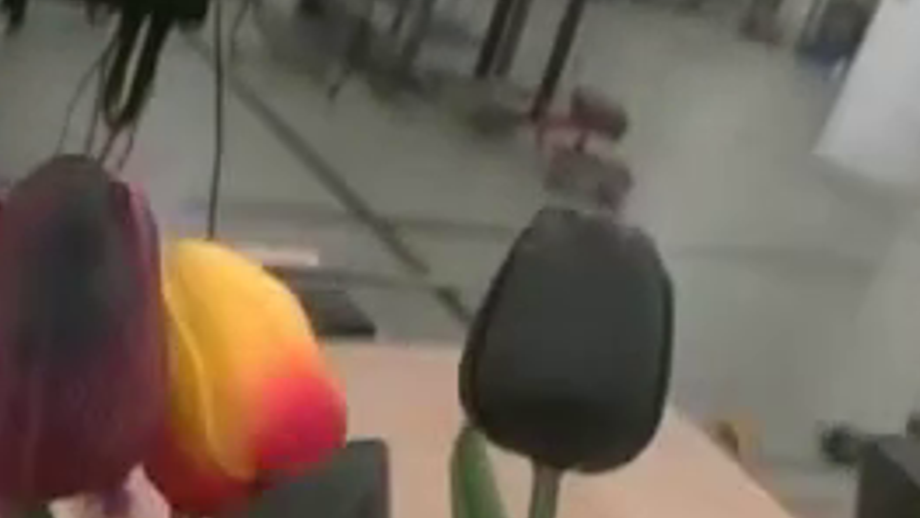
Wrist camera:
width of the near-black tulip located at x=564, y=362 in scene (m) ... 0.036
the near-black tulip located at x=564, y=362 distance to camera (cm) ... 19.6
